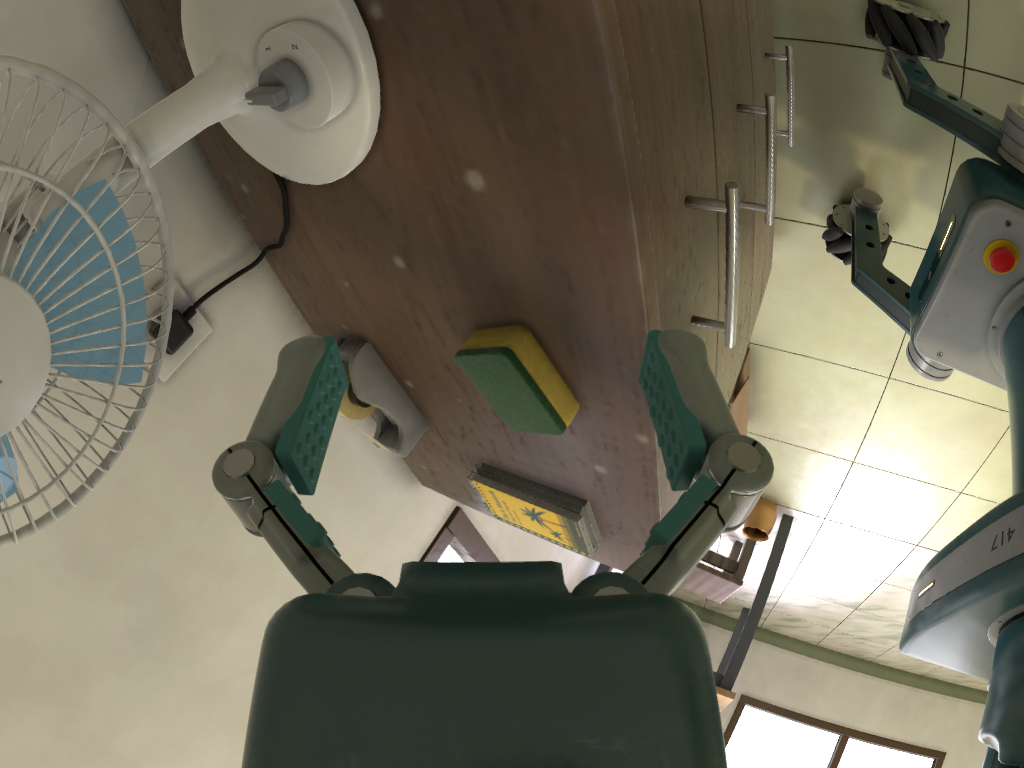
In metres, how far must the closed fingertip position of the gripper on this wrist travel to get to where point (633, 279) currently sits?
0.20

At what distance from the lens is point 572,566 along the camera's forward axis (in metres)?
1.75

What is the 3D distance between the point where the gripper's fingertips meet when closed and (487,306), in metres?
0.28

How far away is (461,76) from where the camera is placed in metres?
0.25

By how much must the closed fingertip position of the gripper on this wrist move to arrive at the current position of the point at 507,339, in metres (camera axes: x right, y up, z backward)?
(0.001, 0.026, -0.265)

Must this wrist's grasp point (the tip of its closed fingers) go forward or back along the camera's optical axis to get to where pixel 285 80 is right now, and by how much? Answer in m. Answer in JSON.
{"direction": "forward", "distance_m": 0.120}

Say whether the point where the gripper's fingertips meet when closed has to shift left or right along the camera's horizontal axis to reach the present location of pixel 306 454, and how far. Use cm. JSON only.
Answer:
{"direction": "left", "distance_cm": 3.6}

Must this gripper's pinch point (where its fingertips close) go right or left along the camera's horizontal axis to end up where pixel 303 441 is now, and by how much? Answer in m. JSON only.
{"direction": "left", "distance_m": 0.036}

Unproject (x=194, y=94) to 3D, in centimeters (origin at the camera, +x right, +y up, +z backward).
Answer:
(-19.6, 17.9, -24.8)

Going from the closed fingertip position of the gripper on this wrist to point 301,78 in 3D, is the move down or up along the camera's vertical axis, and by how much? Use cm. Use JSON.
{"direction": "up", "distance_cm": 16.7}

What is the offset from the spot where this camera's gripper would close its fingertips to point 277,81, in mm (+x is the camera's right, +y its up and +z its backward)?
(-127, 164, -121)

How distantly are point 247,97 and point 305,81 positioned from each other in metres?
0.04

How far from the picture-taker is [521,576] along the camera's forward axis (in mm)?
64

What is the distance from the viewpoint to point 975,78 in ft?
1.74

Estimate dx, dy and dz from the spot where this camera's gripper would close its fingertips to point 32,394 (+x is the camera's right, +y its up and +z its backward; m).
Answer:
(-0.220, -0.012, -0.053)

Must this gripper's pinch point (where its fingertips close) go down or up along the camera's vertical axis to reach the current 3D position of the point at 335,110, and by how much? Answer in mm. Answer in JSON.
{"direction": "up", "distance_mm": 154}

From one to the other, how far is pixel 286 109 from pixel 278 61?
1.19 inches

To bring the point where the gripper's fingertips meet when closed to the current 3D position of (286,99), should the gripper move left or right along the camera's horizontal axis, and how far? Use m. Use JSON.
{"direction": "left", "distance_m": 0.122}

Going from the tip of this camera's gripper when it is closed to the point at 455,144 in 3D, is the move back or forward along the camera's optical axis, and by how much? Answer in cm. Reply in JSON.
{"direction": "forward", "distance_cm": 16.9}

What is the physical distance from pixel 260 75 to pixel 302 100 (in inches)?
1.22
